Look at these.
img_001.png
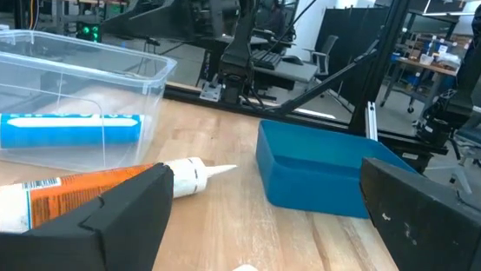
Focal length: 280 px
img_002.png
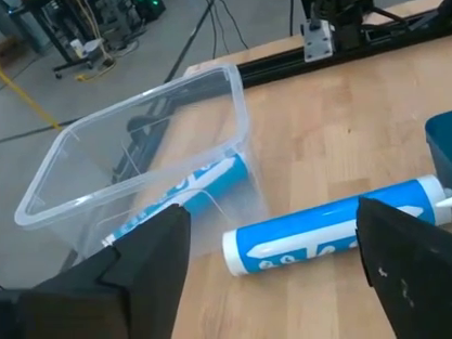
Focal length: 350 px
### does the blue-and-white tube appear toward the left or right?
Right

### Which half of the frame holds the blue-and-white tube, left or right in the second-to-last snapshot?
Left

